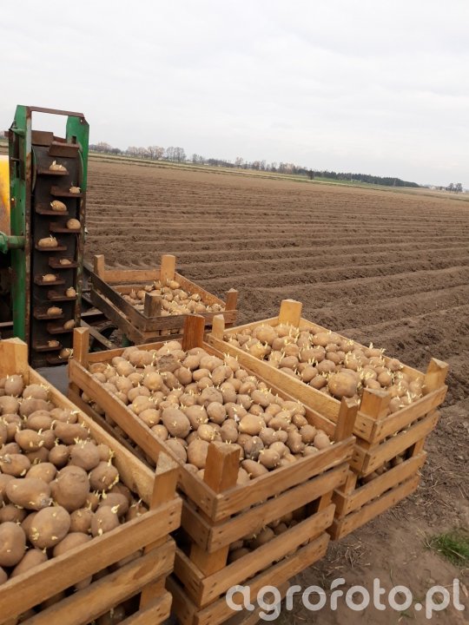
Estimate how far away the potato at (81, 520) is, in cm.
205.7
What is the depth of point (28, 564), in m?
1.838
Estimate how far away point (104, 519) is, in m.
2.031
